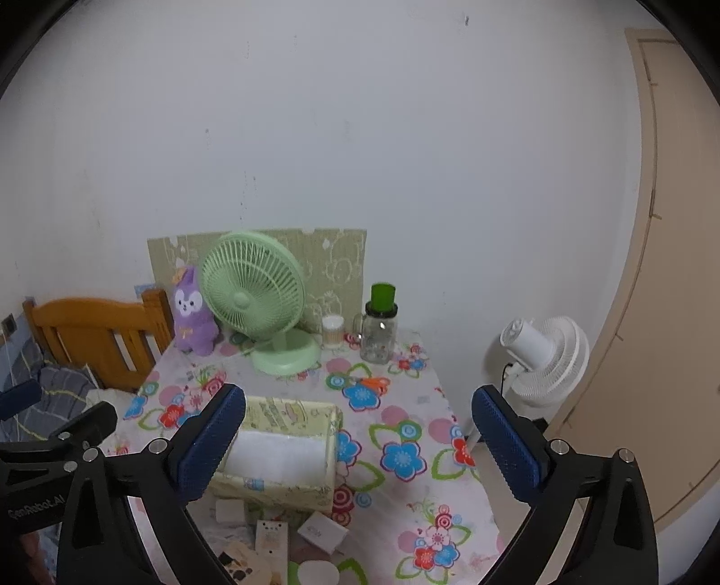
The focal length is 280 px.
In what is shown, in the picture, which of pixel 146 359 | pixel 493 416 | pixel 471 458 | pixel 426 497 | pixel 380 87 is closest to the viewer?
pixel 493 416

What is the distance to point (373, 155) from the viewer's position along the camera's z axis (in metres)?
0.556

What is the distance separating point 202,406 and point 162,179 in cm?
55.0

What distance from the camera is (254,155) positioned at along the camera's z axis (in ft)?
1.724

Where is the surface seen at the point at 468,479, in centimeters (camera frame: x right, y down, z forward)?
(18.6, 28.9, 37.6)

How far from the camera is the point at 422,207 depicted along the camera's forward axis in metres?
0.626

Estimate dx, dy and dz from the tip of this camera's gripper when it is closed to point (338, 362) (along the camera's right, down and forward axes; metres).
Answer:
(-0.047, 0.093, 0.520)

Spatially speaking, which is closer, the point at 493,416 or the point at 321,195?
the point at 493,416

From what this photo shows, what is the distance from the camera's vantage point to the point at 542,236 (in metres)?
0.682

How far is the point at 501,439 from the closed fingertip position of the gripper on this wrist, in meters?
0.070

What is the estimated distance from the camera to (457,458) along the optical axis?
417 millimetres

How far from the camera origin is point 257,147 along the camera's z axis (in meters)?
0.518

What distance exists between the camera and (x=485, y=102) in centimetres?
48.9

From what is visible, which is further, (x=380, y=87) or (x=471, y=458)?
(x=380, y=87)

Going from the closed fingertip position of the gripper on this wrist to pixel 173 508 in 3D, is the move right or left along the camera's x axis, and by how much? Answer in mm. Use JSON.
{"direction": "left", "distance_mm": 46}

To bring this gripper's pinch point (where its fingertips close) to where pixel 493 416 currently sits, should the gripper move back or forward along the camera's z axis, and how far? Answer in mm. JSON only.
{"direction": "back", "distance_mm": 40}

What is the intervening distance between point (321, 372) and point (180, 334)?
37.9cm

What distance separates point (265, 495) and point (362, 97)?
0.751 meters

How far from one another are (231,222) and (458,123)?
0.597 metres

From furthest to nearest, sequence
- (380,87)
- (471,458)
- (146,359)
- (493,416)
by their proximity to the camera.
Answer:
(146,359) > (380,87) > (471,458) > (493,416)

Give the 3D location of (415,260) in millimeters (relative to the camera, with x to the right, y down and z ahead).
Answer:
(147, -122, 692)

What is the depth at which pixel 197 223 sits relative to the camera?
58.3 cm

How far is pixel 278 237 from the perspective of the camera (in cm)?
62.9

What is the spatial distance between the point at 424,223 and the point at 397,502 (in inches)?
23.56

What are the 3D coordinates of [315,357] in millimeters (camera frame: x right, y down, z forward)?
(-102, 118, 649)

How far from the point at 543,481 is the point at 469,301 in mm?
764

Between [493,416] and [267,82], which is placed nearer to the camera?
[493,416]
